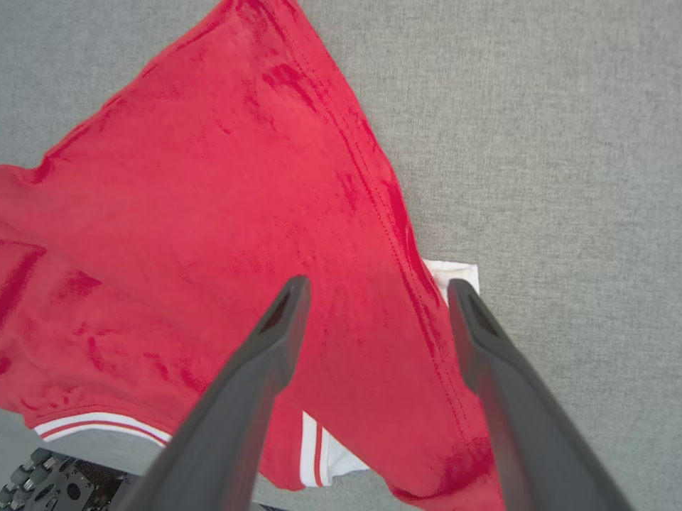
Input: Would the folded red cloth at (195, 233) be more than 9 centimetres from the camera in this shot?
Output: yep
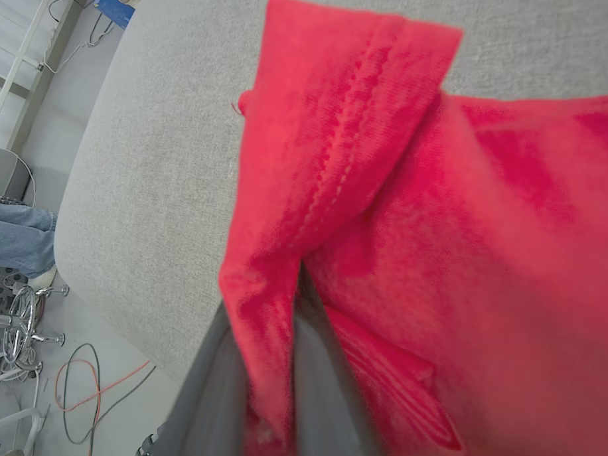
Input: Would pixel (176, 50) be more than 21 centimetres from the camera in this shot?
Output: yep
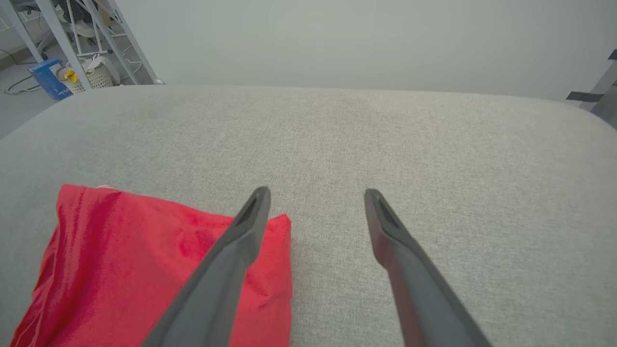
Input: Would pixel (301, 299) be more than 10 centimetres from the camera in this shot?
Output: yep
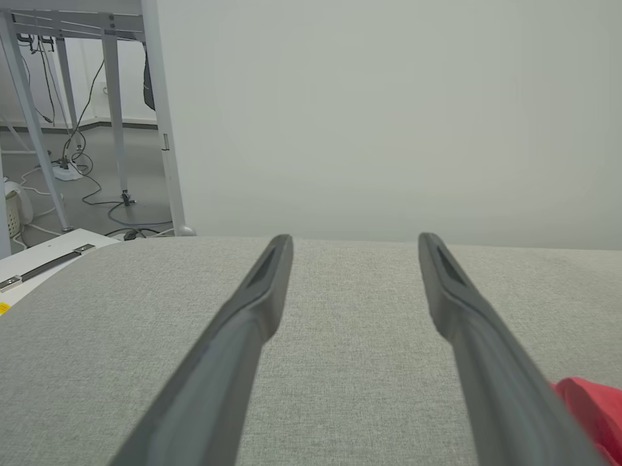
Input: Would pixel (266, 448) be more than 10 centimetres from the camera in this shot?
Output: yep
